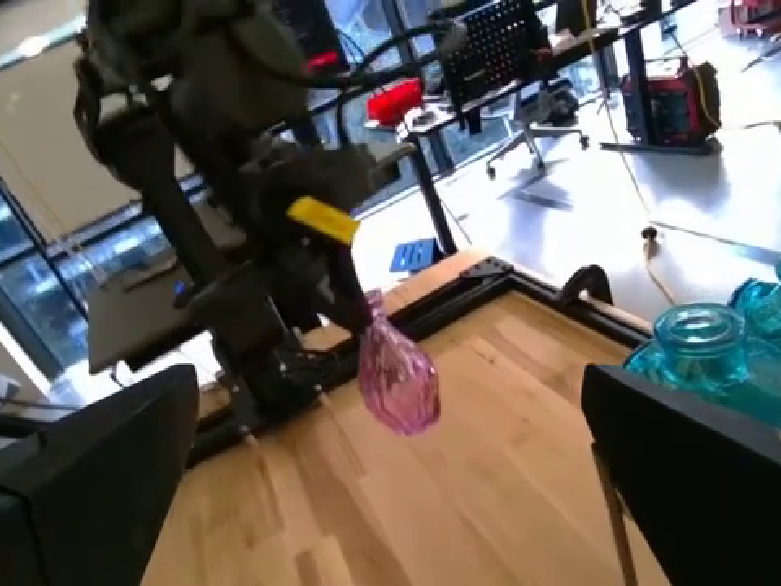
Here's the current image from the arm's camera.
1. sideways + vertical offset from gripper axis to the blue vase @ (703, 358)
119 mm right / 34 mm down
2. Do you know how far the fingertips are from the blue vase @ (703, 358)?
145 mm
